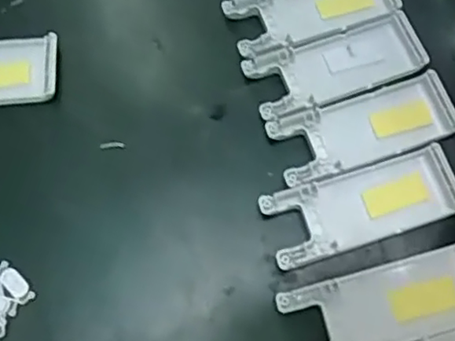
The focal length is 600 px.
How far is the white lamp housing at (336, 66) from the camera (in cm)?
35.3
